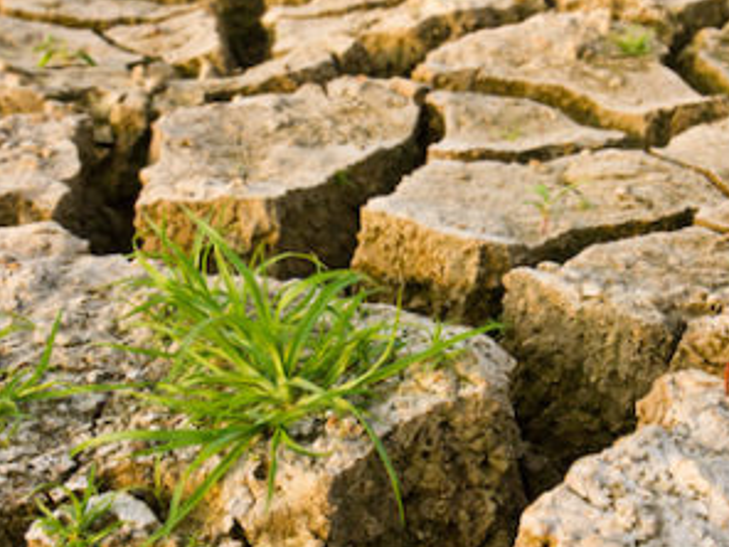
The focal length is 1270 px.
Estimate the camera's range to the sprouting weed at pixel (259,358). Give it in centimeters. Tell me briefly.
The sprouting weed at pixel (259,358) has a depth from the camera of 46.2 cm.
